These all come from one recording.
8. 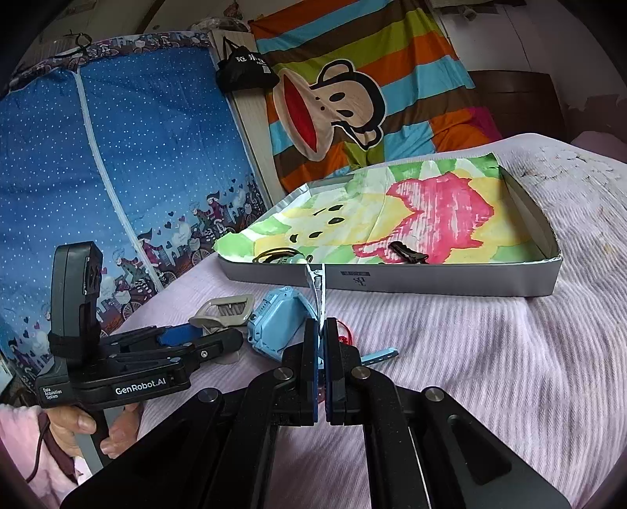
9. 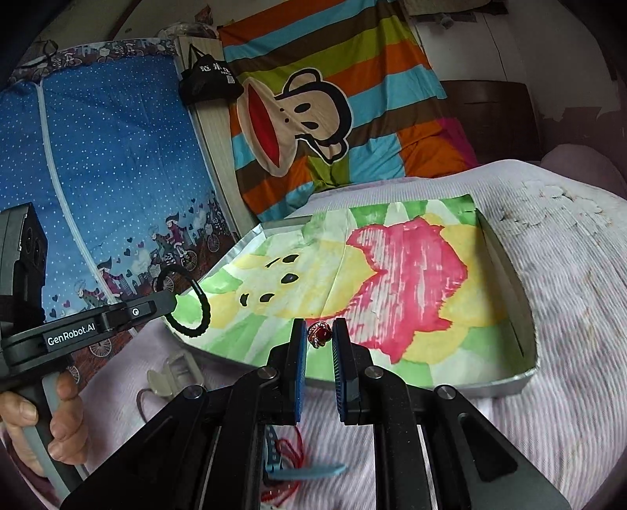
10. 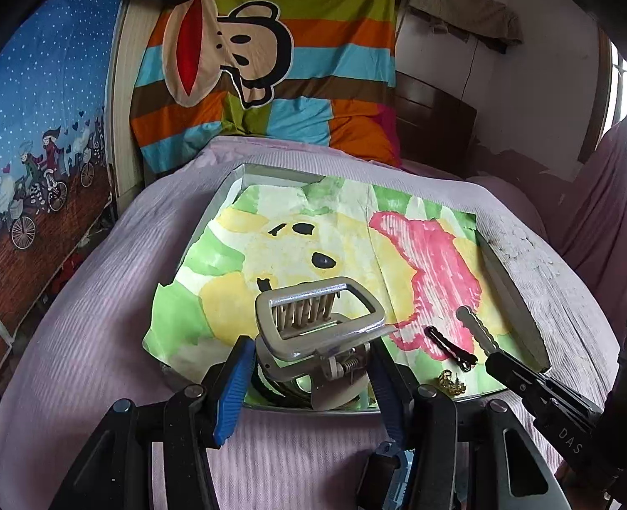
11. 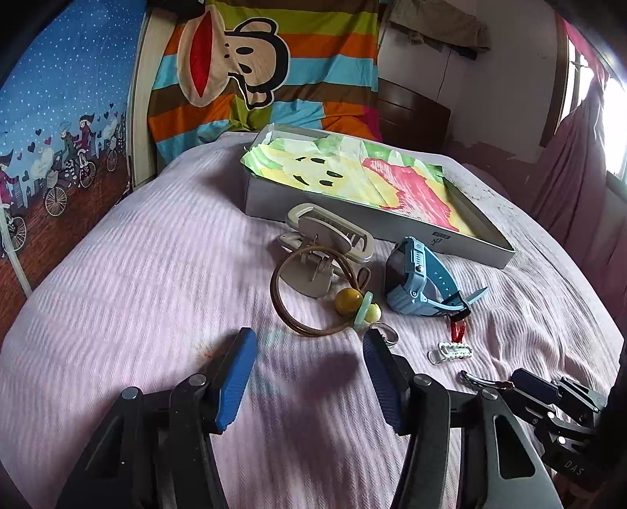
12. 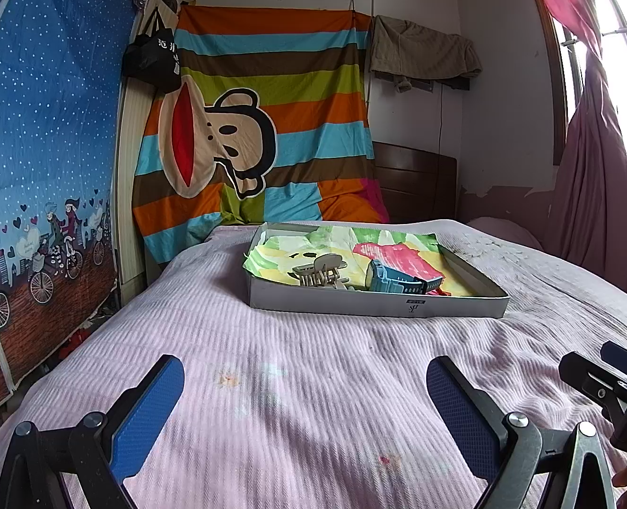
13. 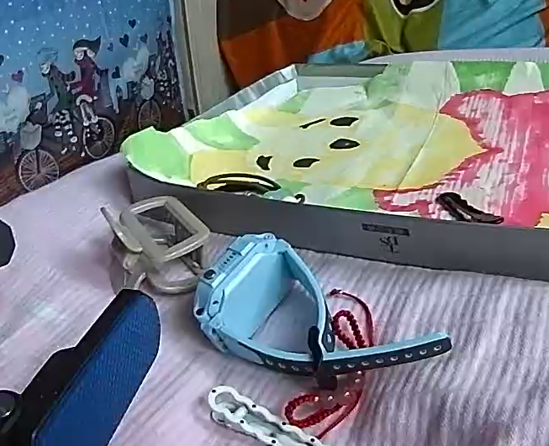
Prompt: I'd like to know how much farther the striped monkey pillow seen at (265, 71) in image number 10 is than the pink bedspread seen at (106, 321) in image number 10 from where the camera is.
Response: 88.4 centimeters

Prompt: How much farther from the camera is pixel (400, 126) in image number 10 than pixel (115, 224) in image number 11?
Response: 122.8 centimeters

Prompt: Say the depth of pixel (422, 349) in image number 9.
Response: 17.1 centimeters

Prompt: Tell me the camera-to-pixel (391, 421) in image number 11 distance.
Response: 6.9 centimeters

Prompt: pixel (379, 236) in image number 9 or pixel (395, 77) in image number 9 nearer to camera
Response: Pixel (379, 236) in image number 9

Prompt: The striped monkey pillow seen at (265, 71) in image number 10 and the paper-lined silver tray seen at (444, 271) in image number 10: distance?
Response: 124.1 centimeters

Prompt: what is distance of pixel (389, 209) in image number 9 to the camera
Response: 31.7 centimeters

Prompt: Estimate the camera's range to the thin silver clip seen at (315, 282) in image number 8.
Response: 14.5 centimeters

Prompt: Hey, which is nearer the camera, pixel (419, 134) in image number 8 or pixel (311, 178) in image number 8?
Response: Pixel (419, 134) in image number 8

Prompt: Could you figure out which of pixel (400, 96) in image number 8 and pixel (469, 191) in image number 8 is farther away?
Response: Pixel (400, 96) in image number 8

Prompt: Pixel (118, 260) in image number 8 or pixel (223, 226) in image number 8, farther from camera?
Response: Pixel (223, 226) in image number 8

